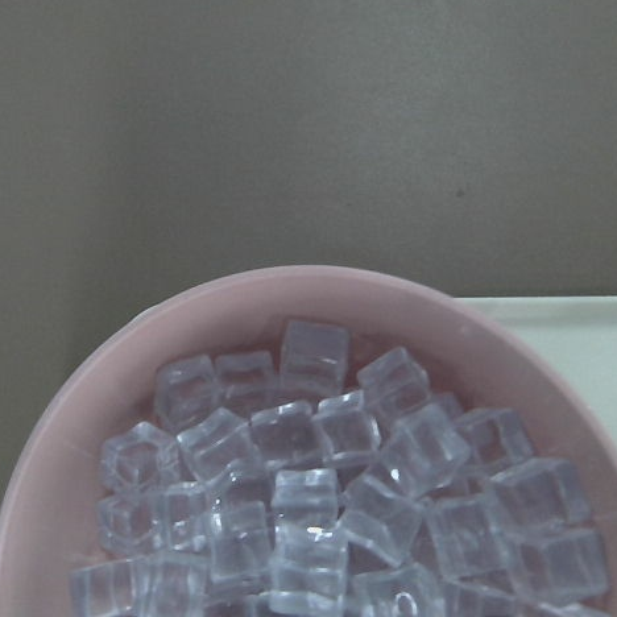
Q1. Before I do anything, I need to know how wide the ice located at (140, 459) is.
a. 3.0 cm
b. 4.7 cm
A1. a

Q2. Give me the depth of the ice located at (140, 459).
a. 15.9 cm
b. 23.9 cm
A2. b

